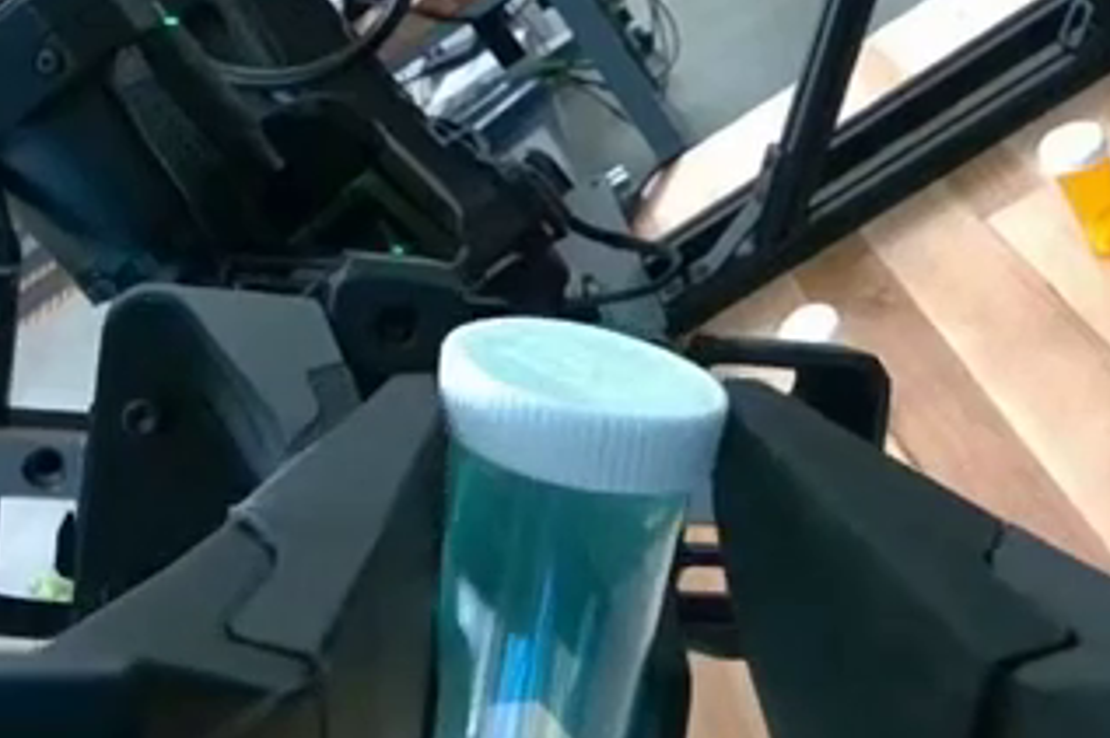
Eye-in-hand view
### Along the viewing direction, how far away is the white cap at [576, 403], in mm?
Looks like 96 millimeters.

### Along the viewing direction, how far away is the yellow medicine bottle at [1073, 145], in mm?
Looks like 479 millimeters.

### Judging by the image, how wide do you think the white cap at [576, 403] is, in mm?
I'd estimate 25 millimeters.

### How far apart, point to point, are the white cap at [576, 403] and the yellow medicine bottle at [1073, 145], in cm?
Looks like 45.5 centimeters.

